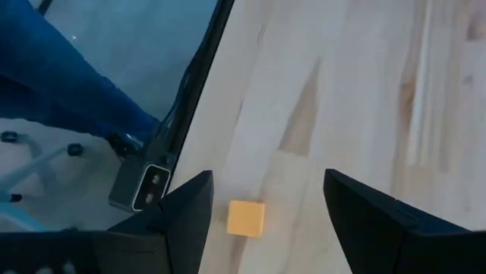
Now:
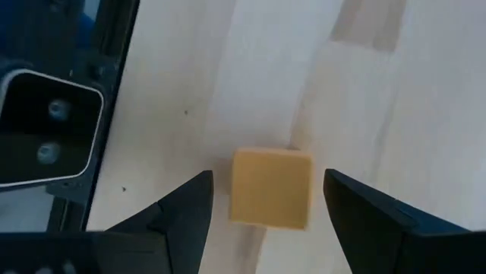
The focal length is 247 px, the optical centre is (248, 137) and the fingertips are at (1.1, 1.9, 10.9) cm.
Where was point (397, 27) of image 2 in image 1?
[308, 145]
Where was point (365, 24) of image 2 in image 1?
[294, 143]
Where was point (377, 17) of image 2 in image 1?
[299, 140]
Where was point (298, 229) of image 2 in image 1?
[256, 236]
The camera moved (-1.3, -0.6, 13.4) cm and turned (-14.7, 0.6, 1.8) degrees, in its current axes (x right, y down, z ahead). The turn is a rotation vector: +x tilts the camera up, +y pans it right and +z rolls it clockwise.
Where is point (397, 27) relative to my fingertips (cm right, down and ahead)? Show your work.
In image 1: (308, 145)
Lens distortion: small
Without the rotation = (308, 145) rotated by (14.7, -0.6, -1.8) degrees = (306, 79)
Shift in x = 306 - 397 = -91 px
Pixels from centre = 306 - 248 = 58 px
Depth = (focal length * move right - pixels from centre * move ahead) / shift = (247 * (-1.3) - 58 * 13.4) / (-91) = (-321.1 - 777.2) / (-91) = -1098.3 / (-91) = 12.1 cm
Right of the camera = (x - centre x) * depth / focal length = (397 - 248) * 12.1 / 247 = 7.3 cm
Down from the camera = (y - centre y) * depth / focal length = (27 - 137) * 12.1 / 247 = -5.4 cm
Offset = (right, down, depth) - fingertips = (7.3, -5.4, 12.1) - (1.1, 1.9, 10.9) = (6.2, -7.3, 1.2) cm
Between the fingers? no
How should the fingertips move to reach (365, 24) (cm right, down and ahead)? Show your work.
In image 1: (294, 143)
Lens distortion: small
Without the rotation = (294, 143) rotated by (14.7, -0.6, -1.8) degrees = (292, 77)
Shift in x = 292 - 365 = -73 px
Pixels from centre = 292 - 248 = 44 px
Depth = (focal length * move right - pixels from centre * move ahead) / shift = (247 * (-1.3) - 44 * 13.4) / (-73) = (-321.1 - 589.6) / (-73) = -910.7 / (-73) = 12.5 cm
Right of the camera = (x - centre x) * depth / focal length = (365 - 248) * 12.5 / 247 = 5.9 cm
Down from the camera = (y - centre y) * depth / focal length = (24 - 137) * 12.5 / 247 = -5.7 cm
Offset = (right, down, depth) - fingertips = (5.9, -5.7, 12.5) - (1.1, 1.9, 10.9) = (4.8, -7.6, 1.6) cm
Between the fingers? no
